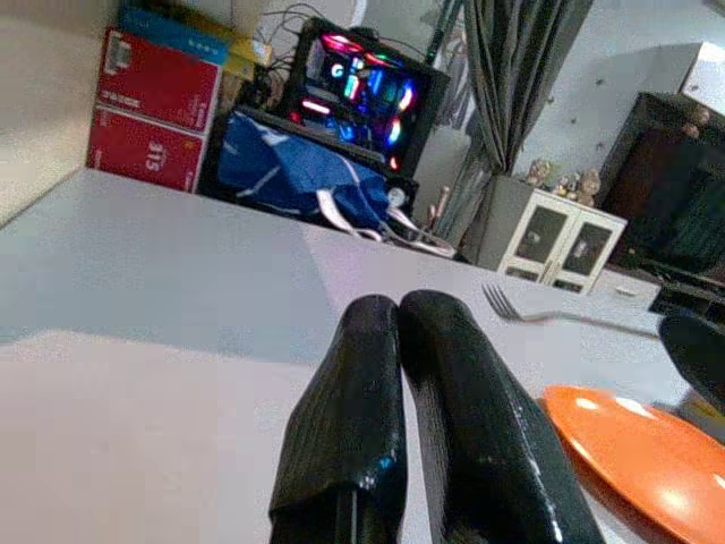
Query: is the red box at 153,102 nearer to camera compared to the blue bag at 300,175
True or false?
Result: true
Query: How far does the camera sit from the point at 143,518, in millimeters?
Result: 220 millimeters
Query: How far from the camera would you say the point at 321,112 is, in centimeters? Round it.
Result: 124 centimeters
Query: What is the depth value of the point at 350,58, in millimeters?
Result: 1205 millimeters
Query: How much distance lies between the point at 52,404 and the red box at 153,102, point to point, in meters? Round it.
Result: 0.53 meters
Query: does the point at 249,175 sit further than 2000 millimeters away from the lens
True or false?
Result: false
